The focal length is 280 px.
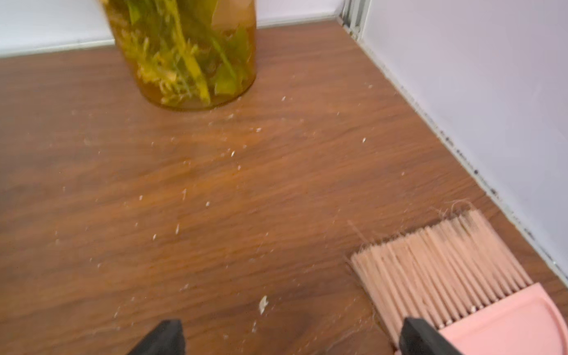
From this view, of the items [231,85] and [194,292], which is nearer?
[194,292]

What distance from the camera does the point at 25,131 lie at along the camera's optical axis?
0.272m

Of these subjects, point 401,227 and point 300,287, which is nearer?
point 300,287

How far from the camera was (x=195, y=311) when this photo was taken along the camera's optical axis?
0.611 feet

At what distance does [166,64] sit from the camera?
0.864 ft

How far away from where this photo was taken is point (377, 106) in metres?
0.330

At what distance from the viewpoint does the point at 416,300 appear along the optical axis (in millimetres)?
191

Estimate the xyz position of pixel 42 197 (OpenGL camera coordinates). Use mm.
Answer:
(-205, -16, -229)

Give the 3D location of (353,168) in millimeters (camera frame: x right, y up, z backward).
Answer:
(68, 8, -270)

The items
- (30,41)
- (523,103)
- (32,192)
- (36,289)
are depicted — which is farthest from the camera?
(30,41)

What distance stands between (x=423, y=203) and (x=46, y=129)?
14.68 inches

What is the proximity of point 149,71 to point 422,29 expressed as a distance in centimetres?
33.6

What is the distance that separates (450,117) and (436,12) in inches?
4.69

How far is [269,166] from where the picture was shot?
26.5 cm

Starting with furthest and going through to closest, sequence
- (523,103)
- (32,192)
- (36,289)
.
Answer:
1. (523,103)
2. (32,192)
3. (36,289)

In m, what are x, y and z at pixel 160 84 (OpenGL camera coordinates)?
(-0.127, 0.089, -0.279)

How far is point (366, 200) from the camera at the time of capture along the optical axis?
24.8 centimetres

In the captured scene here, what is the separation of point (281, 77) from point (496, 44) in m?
0.228

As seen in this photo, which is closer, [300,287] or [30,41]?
[300,287]

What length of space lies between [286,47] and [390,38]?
6.27 inches

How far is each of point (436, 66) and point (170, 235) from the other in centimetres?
36.0

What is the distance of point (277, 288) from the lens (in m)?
0.199

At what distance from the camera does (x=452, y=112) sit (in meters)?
0.346
